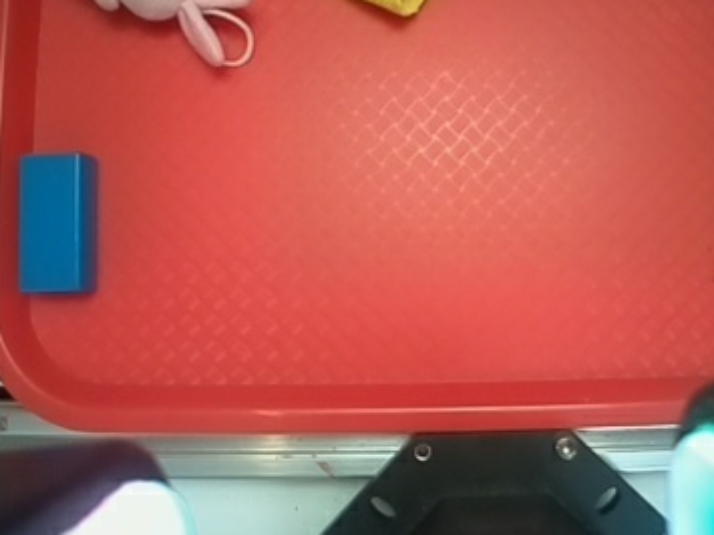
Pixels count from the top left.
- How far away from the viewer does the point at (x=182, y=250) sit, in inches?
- around 12.3 in
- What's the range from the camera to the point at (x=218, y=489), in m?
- around 0.311 m
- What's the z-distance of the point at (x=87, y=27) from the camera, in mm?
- around 324 mm
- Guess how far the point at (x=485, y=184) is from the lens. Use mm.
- around 301 mm
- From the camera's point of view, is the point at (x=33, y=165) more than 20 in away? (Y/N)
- N
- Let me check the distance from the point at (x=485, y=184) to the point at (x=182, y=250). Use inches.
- around 5.6 in
